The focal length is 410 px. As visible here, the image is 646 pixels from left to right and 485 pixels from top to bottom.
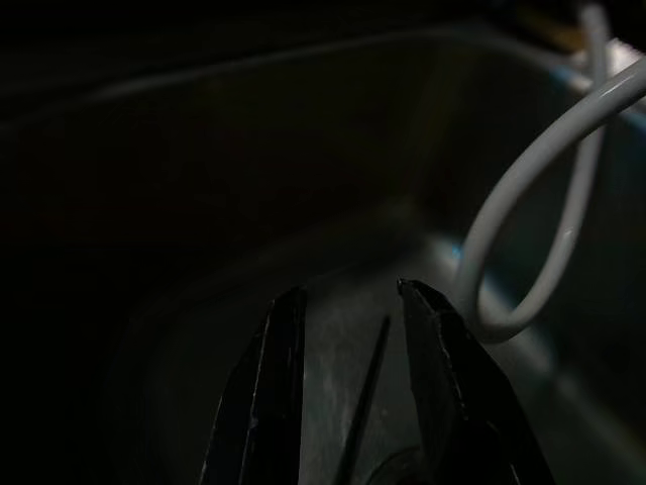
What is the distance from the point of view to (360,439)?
299mm

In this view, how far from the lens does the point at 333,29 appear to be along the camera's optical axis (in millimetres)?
245

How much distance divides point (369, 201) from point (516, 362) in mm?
184

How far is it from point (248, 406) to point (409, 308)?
51 millimetres

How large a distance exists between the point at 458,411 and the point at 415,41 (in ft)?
0.850

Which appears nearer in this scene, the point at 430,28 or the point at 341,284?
the point at 430,28

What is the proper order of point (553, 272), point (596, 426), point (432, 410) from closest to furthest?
point (432, 410)
point (553, 272)
point (596, 426)

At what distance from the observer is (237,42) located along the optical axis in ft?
0.728

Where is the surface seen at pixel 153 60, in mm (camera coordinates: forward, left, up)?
(204, 85, 88)

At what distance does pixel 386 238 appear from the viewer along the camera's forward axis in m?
0.389

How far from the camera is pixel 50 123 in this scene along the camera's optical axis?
7.49 inches

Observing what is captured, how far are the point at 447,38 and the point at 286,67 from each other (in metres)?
0.116

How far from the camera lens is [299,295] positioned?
0.101 meters

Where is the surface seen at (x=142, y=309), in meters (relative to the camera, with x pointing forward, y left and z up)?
(0.329, 0.146, -0.060)

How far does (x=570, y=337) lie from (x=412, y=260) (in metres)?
0.139

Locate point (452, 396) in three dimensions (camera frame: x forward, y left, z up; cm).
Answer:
(6.9, -2.2, -2.7)

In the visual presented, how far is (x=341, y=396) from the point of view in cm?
31.2

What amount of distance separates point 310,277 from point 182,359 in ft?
0.406

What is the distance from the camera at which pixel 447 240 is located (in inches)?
14.99

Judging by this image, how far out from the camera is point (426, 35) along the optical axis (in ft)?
0.887

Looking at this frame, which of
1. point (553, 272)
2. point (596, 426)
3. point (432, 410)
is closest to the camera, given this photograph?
point (432, 410)

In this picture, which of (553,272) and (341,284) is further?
(341,284)

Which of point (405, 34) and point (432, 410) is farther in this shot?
point (405, 34)
